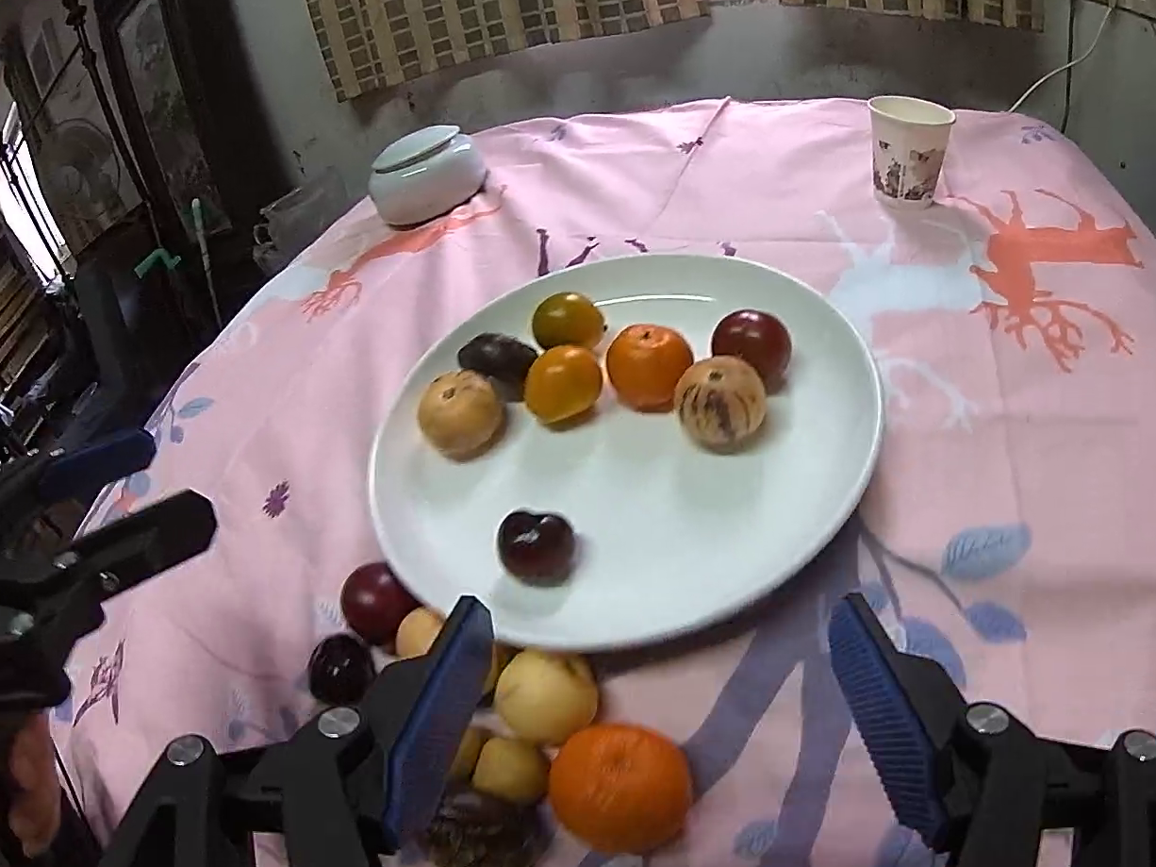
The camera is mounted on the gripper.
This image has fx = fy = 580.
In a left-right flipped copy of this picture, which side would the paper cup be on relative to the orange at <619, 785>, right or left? left
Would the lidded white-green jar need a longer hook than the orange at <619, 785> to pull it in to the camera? yes
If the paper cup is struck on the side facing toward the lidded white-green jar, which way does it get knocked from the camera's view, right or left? right
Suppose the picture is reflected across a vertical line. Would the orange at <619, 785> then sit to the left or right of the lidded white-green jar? left
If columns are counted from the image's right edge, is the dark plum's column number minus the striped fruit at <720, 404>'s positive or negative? positive
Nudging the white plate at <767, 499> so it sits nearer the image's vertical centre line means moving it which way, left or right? left
